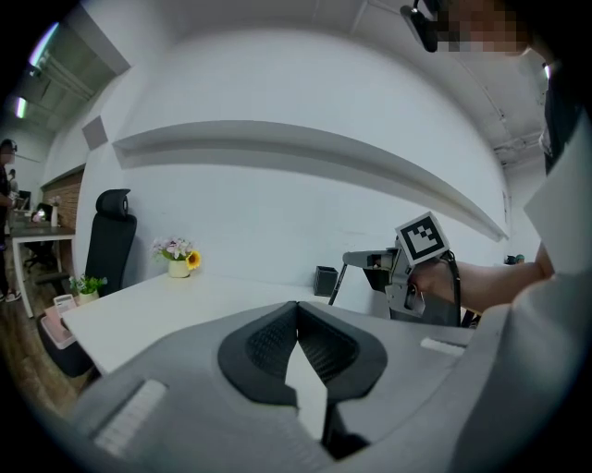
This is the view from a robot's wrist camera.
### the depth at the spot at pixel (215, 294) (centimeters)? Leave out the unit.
45.8

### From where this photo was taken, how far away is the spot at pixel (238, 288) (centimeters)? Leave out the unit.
54.3

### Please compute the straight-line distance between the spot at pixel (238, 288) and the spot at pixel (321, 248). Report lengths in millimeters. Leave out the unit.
432

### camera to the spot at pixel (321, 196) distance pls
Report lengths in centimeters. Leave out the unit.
68.9

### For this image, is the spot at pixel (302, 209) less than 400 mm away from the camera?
No

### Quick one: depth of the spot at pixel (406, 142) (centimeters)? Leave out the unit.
56.5

